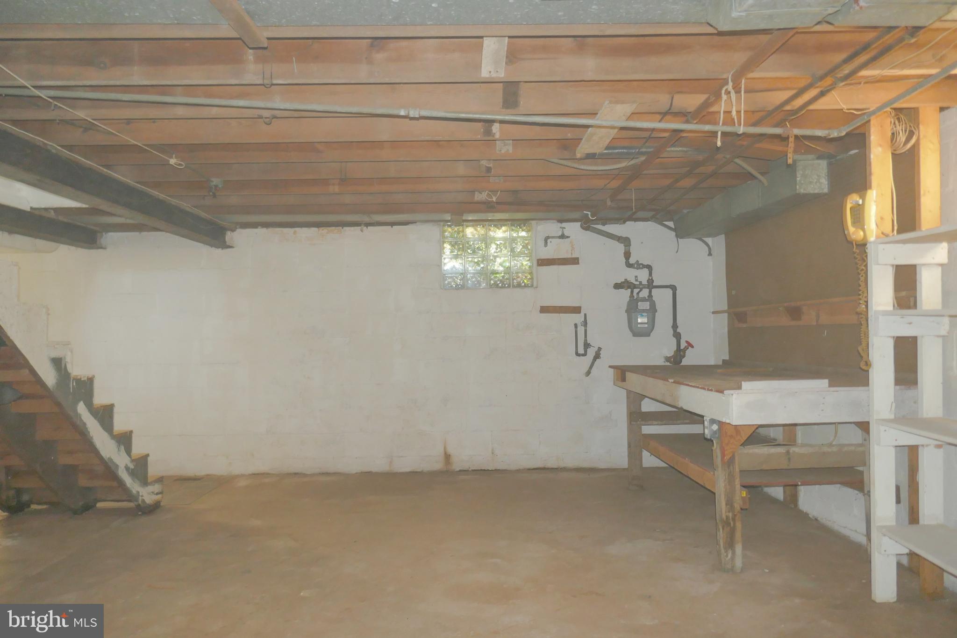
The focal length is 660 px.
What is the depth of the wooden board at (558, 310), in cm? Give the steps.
Edges: (539, 309), (581, 310)
Actual size ~ 37.6 cm
Size in the image = sqrt((581 - 539)**2 + (310 - 309)**2) = 42 px
Distance from the camera = focal length * actual size / size in the image = 660 * 37.6 / 42 = 590.9 cm
